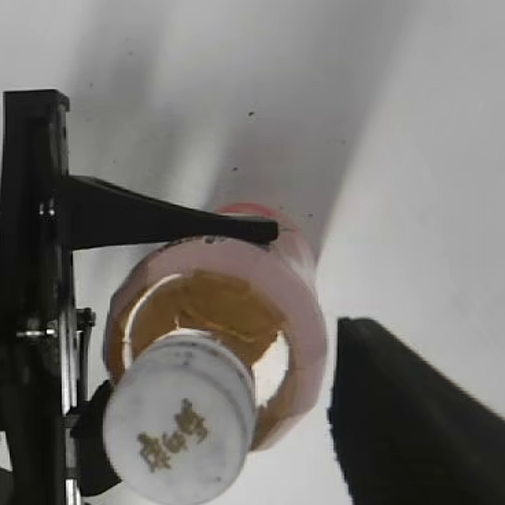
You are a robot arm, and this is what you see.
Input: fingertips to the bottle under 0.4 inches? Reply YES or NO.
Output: NO.
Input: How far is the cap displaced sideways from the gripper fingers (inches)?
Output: Should be 0.1 inches to the right.
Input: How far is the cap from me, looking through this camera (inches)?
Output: 5.0 inches.
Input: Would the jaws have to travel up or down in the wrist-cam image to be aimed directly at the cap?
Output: Down, in the image.
